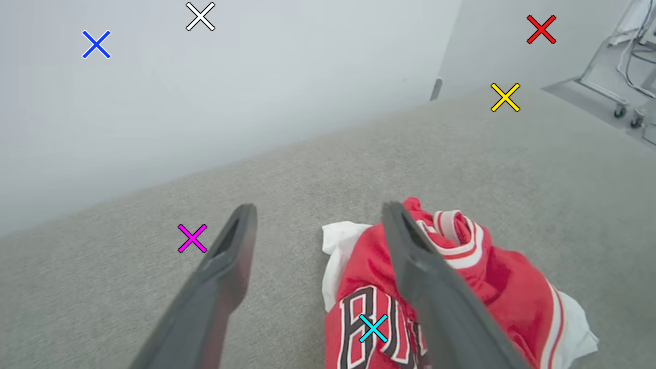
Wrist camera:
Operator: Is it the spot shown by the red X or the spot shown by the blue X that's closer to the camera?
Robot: The spot shown by the blue X
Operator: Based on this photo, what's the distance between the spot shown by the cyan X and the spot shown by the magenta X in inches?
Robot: Approx. 8.1 in
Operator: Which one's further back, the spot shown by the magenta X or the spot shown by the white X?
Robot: The spot shown by the white X
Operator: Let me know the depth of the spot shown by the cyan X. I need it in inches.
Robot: Approx. 8.1 in
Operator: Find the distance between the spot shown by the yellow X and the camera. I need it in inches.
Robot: Approx. 22.9 in
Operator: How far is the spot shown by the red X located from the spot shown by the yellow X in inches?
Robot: Approx. 26.0 in
